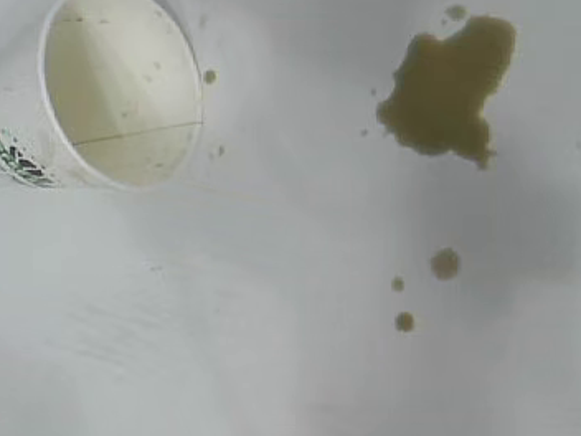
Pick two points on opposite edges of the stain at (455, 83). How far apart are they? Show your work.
Physical span ≈ 3.8 cm
Edge pixels: (396, 70), (496, 93)
Span in the image = √((496 − 396)² + (93 − 70)²) = 103 px
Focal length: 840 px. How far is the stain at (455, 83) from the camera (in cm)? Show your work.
Distance from the camera = focal length × physical span ÷ span in the image = 840 × 3.8 ÷ 103 = 31.0 cm
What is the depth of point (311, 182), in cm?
34.7
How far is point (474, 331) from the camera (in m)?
0.31
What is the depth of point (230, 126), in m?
0.37
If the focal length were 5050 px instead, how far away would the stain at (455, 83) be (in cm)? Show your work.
Distance from the camera = focal length × physical span ÷ span in the image = 5050 × 3.8 ÷ 103 = 186.3 cm
